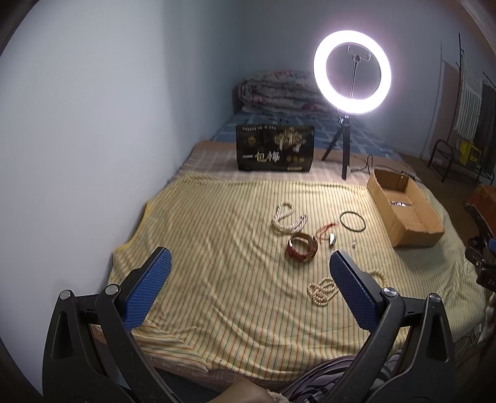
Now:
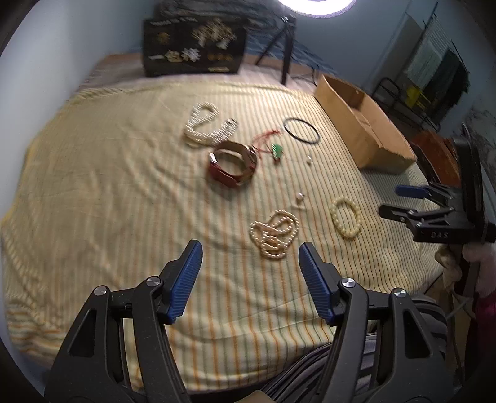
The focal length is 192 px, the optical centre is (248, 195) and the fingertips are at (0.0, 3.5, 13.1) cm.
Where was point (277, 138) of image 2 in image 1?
[333, 229]
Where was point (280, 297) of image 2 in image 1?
[319, 328]
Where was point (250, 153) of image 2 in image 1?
[314, 241]
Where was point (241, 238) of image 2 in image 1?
[301, 291]
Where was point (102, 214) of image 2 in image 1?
[215, 266]
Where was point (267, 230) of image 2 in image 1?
[318, 288]
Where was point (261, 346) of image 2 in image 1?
[299, 354]
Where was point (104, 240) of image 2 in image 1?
[214, 281]
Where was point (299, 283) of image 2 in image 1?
[333, 322]
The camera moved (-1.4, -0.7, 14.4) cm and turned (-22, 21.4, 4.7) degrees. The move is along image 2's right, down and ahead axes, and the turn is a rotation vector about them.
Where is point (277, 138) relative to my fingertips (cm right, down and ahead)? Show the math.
Match in image 1: (333, 229)
Lens distortion: too large to triangulate
Estimated depth ≈ 29.0 cm
Right of the camera ≈ 4.5 cm
Down from the camera ≈ -9.0 cm
Offset = (right, down, depth) - fingertips = (4.5, -9.0, 29.0) - (0.0, 3.5, 13.1) = (4.5, -12.5, 15.9) cm
Would the fingertips close on that exact spot? no
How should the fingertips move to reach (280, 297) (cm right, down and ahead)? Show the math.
Match in image 1: (319, 328)
Lens distortion: too large to triangulate
Estimated depth ≈ 17.2 cm
Right of the camera ≈ 3.2 cm
Down from the camera ≈ 10.2 cm
Offset = (right, down, depth) - fingertips = (3.2, 10.2, 17.2) - (0.0, 3.5, 13.1) = (3.2, 6.7, 4.1) cm
Would the fingertips close on that exact spot? no
